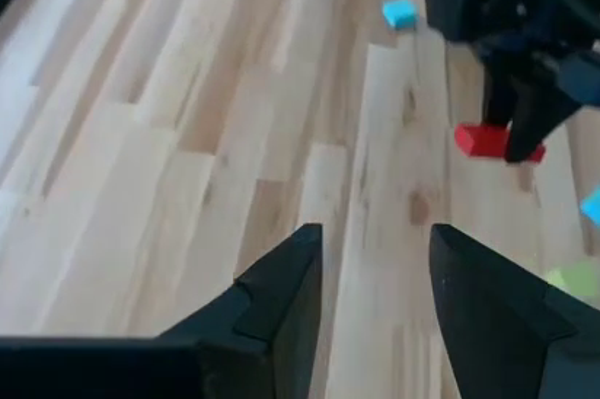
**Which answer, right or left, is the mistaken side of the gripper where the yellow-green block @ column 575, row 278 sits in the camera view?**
left

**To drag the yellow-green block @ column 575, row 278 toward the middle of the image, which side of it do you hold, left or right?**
left

